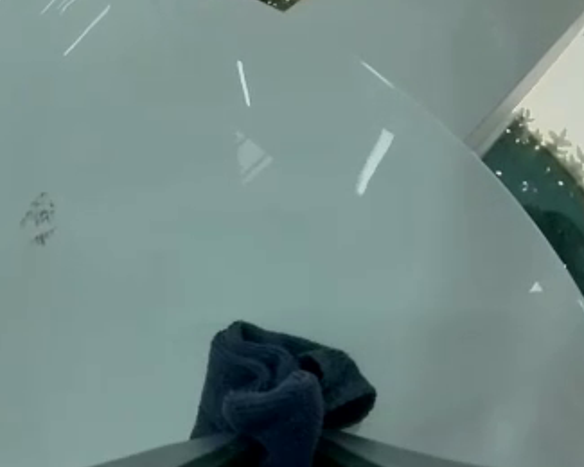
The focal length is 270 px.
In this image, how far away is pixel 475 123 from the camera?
0.568 feet

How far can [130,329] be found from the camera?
126 mm

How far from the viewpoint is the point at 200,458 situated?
0.186ft

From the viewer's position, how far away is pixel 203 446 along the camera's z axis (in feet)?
0.21

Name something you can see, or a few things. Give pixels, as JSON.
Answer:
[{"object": "dark blue cloth", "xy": [283, 385]}, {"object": "white bathtub", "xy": [65, 205]}]

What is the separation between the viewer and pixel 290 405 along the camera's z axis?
0.07 meters

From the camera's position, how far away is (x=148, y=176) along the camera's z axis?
155 millimetres
